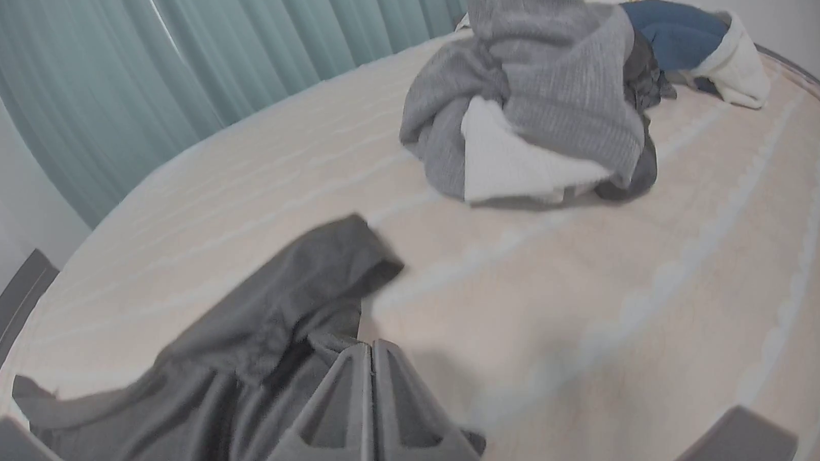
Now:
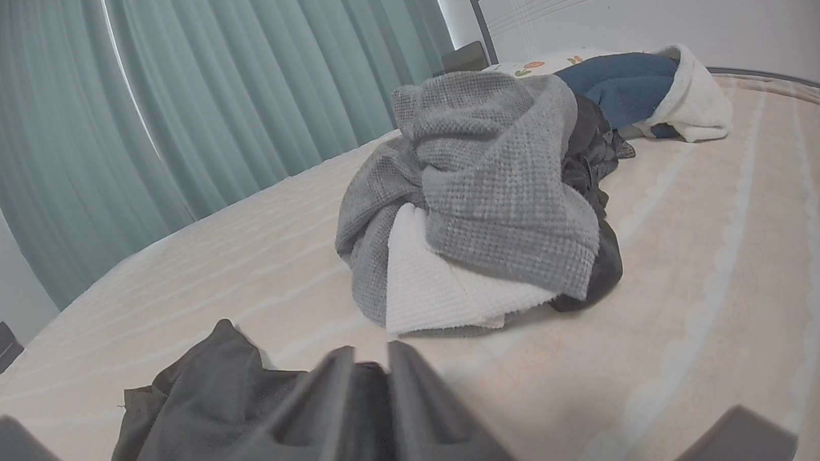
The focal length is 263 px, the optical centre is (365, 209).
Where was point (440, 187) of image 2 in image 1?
[528, 74]
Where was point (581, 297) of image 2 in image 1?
[627, 183]
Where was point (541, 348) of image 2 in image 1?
[590, 222]
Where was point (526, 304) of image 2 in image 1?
[586, 179]
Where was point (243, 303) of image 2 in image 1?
[307, 187]
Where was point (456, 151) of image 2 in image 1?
[534, 51]
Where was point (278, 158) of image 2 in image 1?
[310, 64]
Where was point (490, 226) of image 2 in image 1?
[568, 110]
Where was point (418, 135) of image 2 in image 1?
[497, 34]
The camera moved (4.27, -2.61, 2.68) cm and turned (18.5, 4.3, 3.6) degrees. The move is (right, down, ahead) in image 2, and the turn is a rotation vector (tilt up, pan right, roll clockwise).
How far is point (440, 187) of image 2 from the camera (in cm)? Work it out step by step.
Match in image 1: (528, 74)
Lens distortion: too large to triangulate
Depth by eye ≈ 12.6 cm
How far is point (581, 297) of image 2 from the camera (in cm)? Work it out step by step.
Match in image 1: (627, 183)
Lens distortion: too large to triangulate
Depth by eye ≈ 9.0 cm
